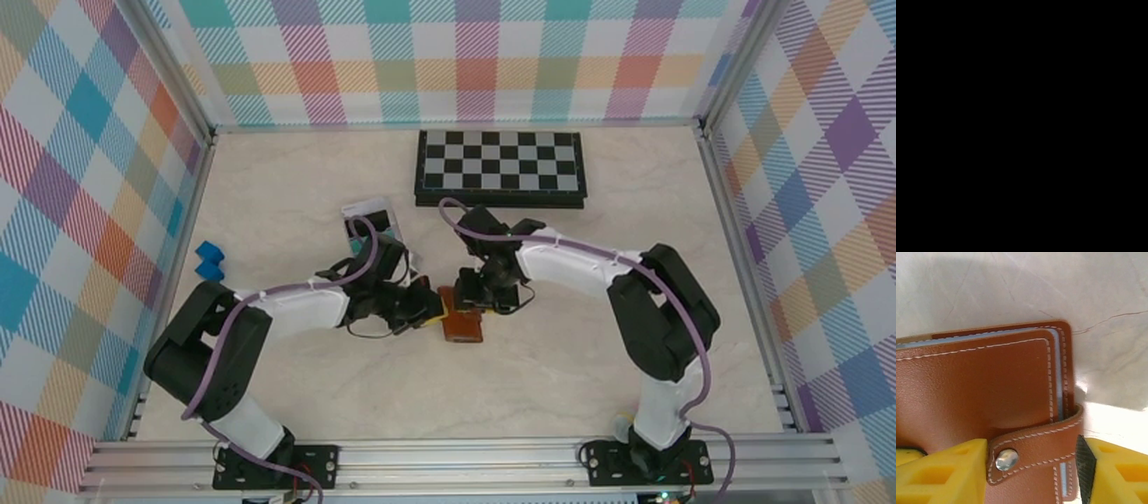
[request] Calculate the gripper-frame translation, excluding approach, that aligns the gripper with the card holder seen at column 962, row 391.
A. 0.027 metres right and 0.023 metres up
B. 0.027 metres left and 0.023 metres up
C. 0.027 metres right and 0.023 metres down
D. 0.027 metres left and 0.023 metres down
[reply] B. 0.027 metres left and 0.023 metres up
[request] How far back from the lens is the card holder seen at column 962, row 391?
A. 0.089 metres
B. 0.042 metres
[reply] A. 0.089 metres
